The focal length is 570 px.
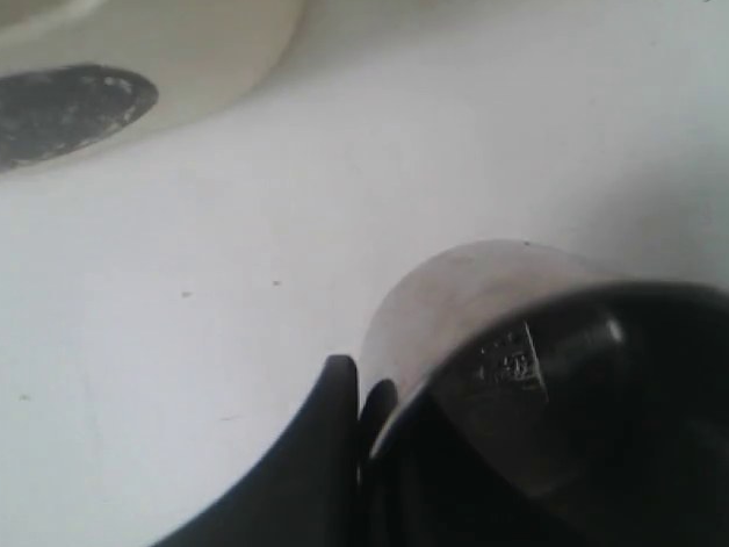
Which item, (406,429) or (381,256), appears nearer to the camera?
(406,429)

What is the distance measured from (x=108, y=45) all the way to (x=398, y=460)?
3.46 inches

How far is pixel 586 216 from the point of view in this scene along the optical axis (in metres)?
0.191

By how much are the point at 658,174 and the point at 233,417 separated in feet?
0.530

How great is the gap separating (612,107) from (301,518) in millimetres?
173

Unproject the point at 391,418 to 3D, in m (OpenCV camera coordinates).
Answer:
(0.004, 0.023, 0.091)

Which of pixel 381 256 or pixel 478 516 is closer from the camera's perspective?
pixel 478 516

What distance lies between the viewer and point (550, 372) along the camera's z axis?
177 mm

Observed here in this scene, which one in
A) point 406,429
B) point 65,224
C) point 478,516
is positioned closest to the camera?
point 478,516

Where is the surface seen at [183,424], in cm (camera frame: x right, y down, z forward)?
(-5.8, 4.9, 18.9)

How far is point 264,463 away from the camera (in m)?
0.080

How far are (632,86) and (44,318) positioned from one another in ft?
0.674

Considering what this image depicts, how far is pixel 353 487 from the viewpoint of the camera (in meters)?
0.077

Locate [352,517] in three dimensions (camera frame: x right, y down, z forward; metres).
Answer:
(-0.001, 0.029, 0.071)

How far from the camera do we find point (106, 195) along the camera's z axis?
183 mm

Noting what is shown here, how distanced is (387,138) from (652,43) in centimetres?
9.4

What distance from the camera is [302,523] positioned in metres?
0.065

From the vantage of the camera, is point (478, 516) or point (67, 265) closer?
point (478, 516)

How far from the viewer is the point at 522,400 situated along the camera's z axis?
17.6cm

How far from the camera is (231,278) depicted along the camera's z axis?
0.186m

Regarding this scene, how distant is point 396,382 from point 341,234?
0.300 feet

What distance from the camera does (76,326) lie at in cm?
18.5

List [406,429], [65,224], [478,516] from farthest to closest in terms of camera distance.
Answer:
[65,224] > [406,429] > [478,516]
